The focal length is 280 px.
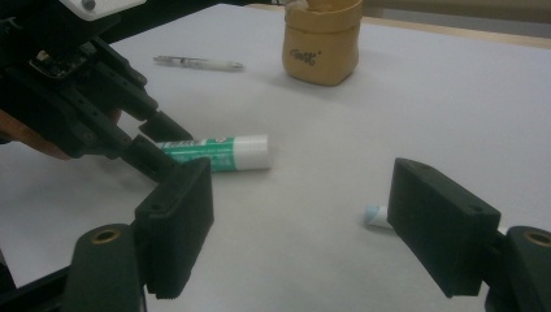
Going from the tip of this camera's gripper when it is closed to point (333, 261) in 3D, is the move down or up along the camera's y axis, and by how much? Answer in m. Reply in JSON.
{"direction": "down", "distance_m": 0.054}

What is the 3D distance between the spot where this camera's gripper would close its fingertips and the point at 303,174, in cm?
10.4

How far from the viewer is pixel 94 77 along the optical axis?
7.79 inches

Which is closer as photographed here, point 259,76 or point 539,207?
point 539,207

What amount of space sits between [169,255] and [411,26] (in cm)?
53.9

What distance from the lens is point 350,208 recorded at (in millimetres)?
188

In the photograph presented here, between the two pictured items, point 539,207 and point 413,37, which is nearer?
point 539,207

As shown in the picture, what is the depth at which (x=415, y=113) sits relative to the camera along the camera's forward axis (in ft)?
0.855

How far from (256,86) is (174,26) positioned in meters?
0.313

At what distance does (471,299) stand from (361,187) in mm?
89

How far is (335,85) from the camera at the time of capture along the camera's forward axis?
12.24 inches

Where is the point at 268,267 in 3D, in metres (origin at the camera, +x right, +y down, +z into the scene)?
(-0.004, 0.064, 0.162)

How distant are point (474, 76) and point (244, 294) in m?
0.320

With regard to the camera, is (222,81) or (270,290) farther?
(222,81)

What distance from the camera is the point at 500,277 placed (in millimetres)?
63

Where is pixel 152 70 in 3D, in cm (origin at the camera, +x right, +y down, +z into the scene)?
(-16.8, -11.7, 38.7)

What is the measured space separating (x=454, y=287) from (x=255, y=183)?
6.07 inches

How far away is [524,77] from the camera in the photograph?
0.292 metres

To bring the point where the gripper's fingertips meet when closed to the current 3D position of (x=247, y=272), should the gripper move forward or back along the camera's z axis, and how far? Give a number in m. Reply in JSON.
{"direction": "forward", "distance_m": 0.049}

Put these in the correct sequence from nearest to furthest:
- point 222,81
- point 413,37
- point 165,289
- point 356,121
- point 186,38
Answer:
point 165,289 < point 356,121 < point 222,81 < point 413,37 < point 186,38

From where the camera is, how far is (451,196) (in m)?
0.073

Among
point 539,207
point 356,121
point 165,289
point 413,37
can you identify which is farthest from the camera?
point 413,37

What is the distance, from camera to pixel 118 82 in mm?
206

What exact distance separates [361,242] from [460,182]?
0.290 ft

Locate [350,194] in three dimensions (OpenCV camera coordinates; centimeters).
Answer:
(5.2, 2.7, 19.7)

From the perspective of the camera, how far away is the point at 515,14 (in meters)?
1.330

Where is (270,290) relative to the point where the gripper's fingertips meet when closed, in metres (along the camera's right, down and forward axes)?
(-0.011, 0.066, 0.040)
